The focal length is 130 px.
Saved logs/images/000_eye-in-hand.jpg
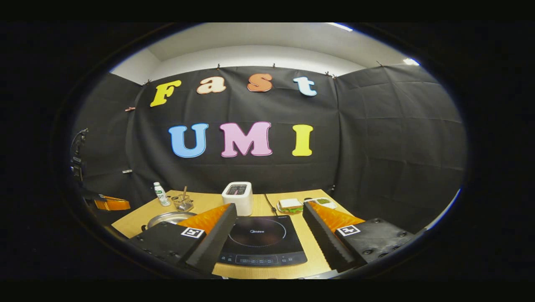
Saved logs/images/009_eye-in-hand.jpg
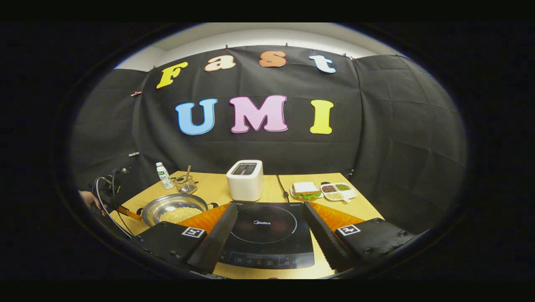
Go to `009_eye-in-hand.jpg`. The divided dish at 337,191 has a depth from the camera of five hundred eleven millimetres.
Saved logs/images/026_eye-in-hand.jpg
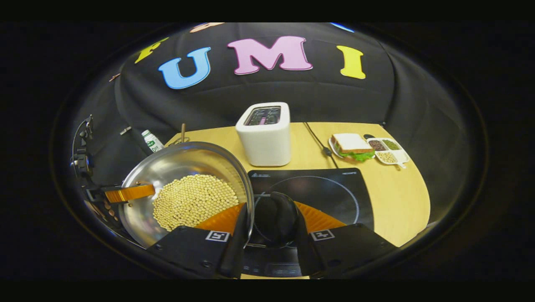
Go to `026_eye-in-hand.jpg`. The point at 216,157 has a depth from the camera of one hundred eighty-nine millimetres.
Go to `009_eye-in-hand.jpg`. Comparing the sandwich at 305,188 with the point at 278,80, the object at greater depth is the point at 278,80.
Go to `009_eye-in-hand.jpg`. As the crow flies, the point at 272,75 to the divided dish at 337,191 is eight hundred ninety millimetres.
